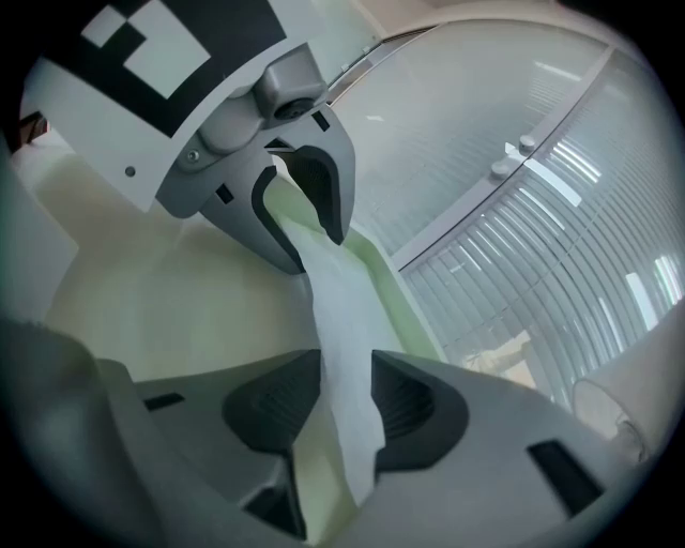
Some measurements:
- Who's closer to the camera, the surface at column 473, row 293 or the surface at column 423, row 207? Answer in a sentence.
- In this photo, of the surface at column 473, row 293 and the surface at column 423, row 207, the one closer to the camera is the surface at column 473, row 293.
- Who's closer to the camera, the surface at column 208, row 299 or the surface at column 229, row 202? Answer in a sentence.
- In this photo, of the surface at column 208, row 299 and the surface at column 229, row 202, the one closer to the camera is the surface at column 229, row 202.
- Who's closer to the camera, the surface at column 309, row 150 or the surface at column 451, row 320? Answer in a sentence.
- In this photo, of the surface at column 309, row 150 and the surface at column 451, row 320, the one closer to the camera is the surface at column 309, row 150.
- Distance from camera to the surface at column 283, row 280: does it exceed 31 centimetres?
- no
